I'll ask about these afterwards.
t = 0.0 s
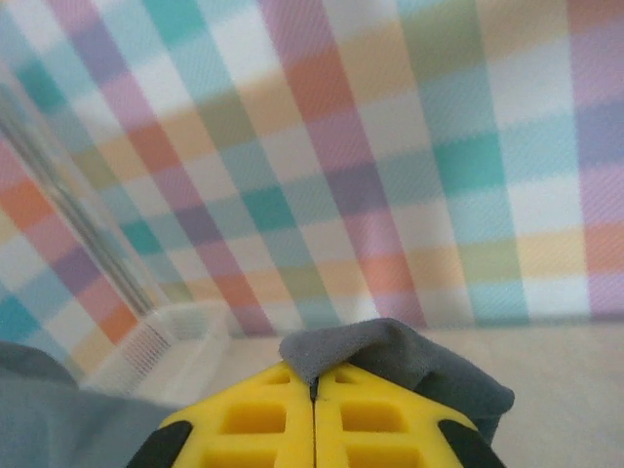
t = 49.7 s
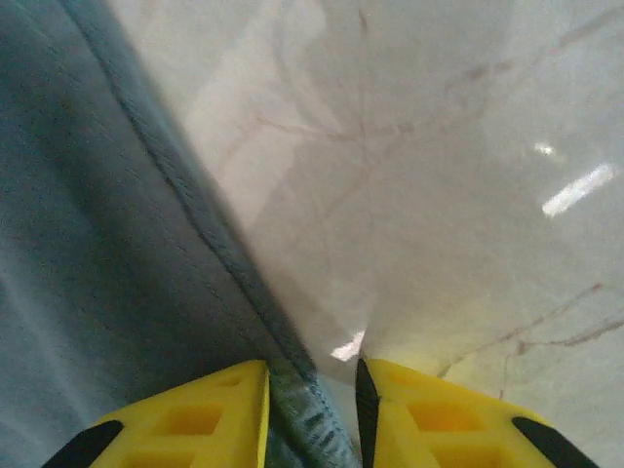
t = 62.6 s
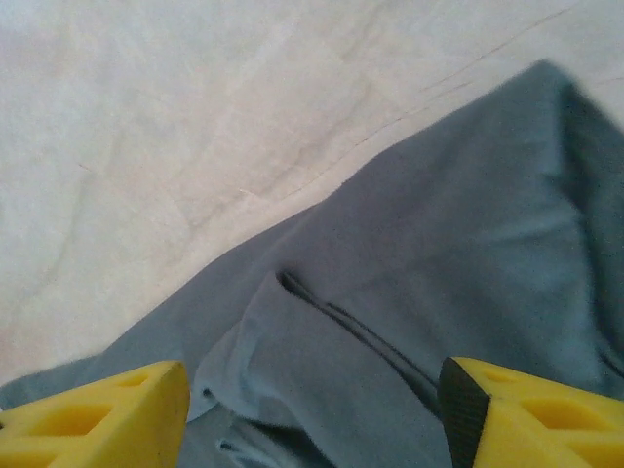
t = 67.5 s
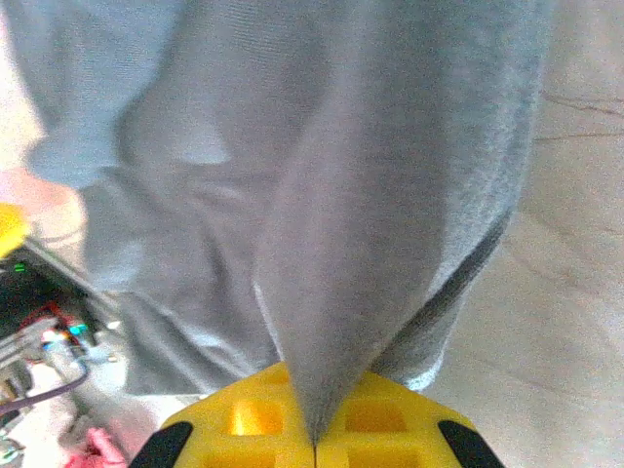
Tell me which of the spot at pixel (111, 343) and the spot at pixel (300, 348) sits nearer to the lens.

the spot at pixel (300, 348)

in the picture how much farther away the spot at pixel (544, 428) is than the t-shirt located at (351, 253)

25 mm

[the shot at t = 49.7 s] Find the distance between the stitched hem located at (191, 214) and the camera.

78 mm

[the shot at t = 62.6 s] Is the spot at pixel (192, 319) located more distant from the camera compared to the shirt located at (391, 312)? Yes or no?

yes

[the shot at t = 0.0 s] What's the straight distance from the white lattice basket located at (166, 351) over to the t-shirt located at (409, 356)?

981 mm

